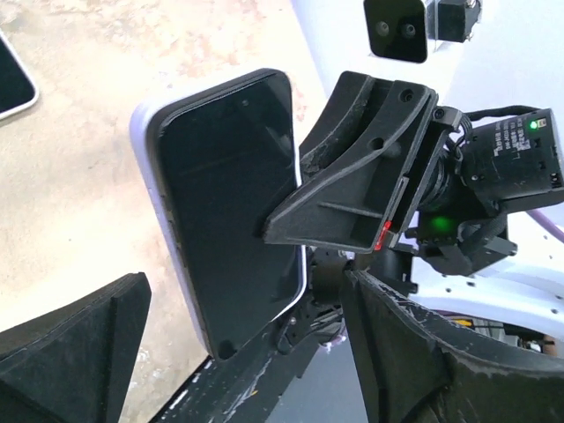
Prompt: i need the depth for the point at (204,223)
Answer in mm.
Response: 162 millimetres

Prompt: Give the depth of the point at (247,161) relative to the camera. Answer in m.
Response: 0.165 metres

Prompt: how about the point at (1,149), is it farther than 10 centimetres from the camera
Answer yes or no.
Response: Yes

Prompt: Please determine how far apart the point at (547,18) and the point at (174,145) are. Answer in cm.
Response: 60.3 centimetres

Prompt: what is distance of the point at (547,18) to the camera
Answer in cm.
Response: 52.4 centimetres

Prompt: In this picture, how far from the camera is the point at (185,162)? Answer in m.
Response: 0.144 metres

